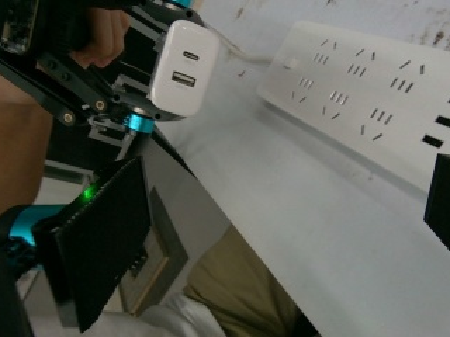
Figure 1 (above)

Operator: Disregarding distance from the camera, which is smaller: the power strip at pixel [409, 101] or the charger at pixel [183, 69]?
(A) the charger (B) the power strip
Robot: A
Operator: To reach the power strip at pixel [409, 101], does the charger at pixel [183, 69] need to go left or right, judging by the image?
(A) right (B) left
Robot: A
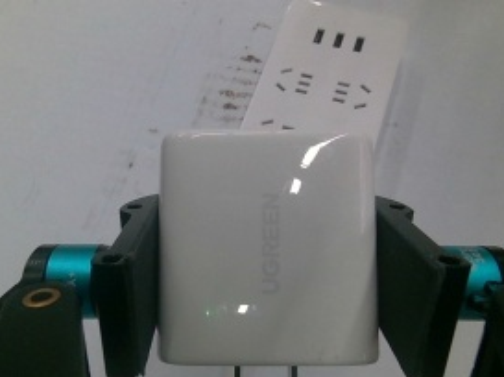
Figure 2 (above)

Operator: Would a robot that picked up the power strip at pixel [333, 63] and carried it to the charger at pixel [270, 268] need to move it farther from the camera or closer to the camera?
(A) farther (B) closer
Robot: B
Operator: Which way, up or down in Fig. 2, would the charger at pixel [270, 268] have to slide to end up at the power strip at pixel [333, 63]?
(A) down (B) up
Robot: B
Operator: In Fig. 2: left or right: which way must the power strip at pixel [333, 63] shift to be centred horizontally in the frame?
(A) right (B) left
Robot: B
